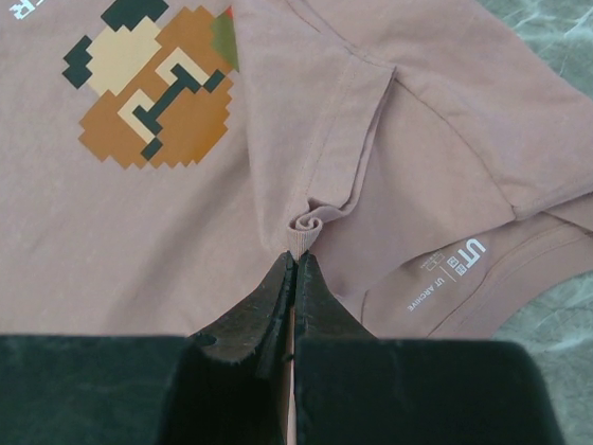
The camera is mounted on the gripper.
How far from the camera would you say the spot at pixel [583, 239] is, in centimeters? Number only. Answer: 22.4
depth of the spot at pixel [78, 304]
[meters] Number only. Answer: 0.257
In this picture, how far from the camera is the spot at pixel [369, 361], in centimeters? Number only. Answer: 3.3
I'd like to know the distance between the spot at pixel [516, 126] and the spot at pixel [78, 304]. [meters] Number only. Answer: 0.273
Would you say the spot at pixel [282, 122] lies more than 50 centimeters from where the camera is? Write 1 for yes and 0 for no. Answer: 0
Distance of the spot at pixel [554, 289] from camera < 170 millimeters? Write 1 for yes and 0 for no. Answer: 0
